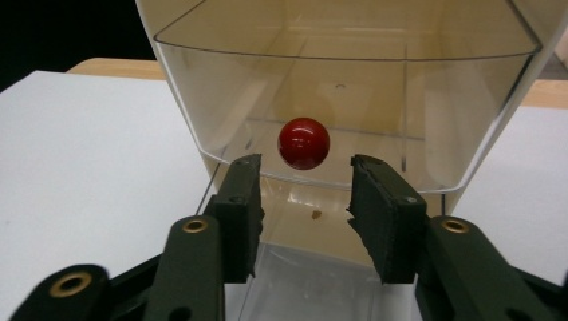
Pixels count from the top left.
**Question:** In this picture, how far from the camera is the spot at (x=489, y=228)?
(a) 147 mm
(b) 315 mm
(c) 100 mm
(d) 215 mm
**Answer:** d

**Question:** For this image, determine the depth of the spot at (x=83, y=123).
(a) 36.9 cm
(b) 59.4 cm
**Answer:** a

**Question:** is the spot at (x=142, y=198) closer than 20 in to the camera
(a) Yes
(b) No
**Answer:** a

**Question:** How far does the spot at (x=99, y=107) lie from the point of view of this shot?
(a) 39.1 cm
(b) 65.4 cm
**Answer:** a

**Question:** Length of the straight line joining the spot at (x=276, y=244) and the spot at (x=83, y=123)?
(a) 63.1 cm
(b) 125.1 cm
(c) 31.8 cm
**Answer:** c

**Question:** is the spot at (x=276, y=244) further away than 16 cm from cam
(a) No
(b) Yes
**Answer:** b

